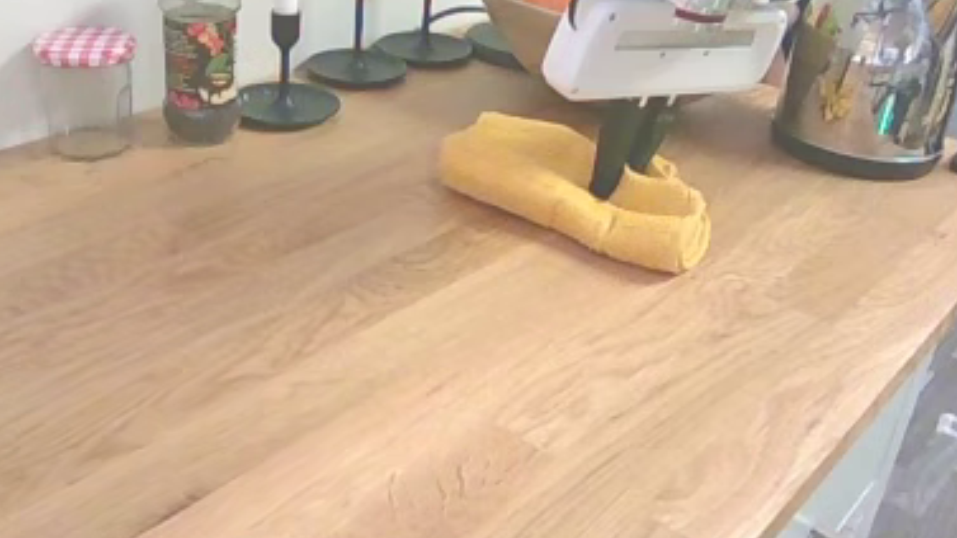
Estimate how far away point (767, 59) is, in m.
0.75
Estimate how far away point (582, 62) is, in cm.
66.6
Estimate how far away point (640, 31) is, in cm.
68.1
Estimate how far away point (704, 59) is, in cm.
72.4
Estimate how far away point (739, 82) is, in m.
0.76
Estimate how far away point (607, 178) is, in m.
0.77
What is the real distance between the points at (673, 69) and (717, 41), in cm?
4.2
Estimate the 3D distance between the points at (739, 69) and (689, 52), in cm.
6.4
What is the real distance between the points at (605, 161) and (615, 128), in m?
0.03
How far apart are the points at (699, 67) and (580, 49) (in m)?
0.12
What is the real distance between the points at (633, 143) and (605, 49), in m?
0.11
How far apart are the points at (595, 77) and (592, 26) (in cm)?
4.0
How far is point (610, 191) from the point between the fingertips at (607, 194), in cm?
1.7
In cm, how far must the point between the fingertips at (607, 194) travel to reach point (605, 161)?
3.3
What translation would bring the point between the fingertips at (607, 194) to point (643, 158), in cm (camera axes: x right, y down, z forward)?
2.2, -2.8, -2.2
